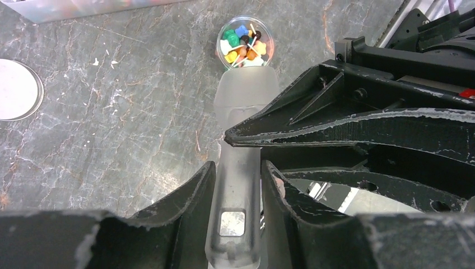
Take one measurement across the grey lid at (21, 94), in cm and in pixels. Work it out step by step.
Actual size ≈ 7.6 cm
Opposite edges: (21, 63), (21, 119)
Apparent size = 119 - 63 = 56 px
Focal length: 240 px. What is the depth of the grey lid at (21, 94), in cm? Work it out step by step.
Distance from the camera = focal length * actual size / apparent size = 240 * 7.6 / 56 = 32.6 cm
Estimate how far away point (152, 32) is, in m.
0.372
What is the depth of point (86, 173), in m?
0.361
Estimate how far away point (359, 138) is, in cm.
11.8
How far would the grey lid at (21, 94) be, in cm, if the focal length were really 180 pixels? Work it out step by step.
Distance from the camera = focal length * actual size / apparent size = 180 * 7.6 / 56 = 24.4 cm
